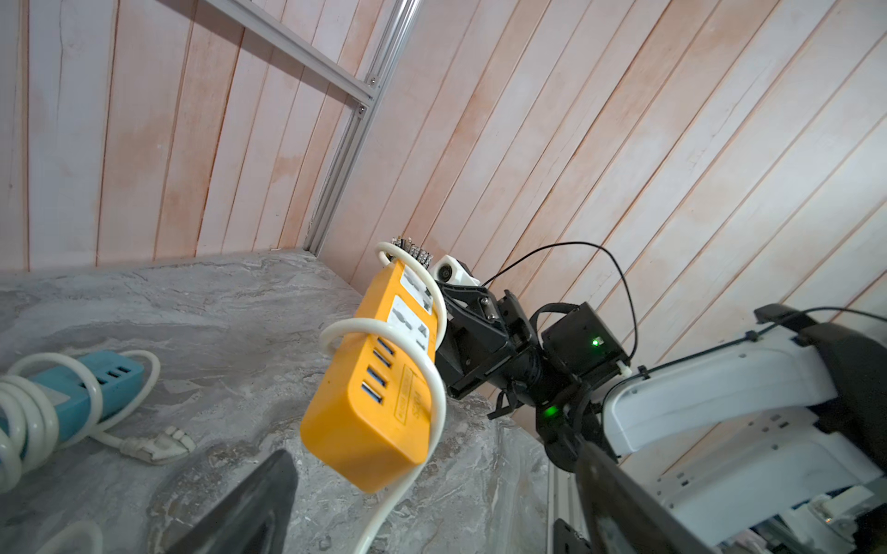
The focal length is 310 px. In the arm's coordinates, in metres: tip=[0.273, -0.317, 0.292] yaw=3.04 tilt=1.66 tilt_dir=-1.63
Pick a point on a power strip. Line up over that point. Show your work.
Power strip: pixel (379, 374)
Where the gripper would land: below the image
Error right in the image ≈ -0.022 m
Error up in the image ≈ 0.037 m
Image right, in the arm's axes = (cos(yaw), sin(yaw)) = (cos(3.04), sin(3.04)) = (-0.995, 0.101)
Image up, in the arm's axes = (-sin(yaw), cos(yaw)) = (-0.101, -0.995)
Move = error right · image right + error up · image up = -0.022 · (-0.995, 0.101) + 0.037 · (-0.101, -0.995) = (0.018, -0.039) m
Target = tip + move = (0.273, -0.317) + (0.018, -0.039) = (0.291, -0.356) m
Length of the move = √(0.018² + (-0.039)²) = 0.043 m
Already lined up (within 0.02 m)? 0.043 ≥ 0.02, so no
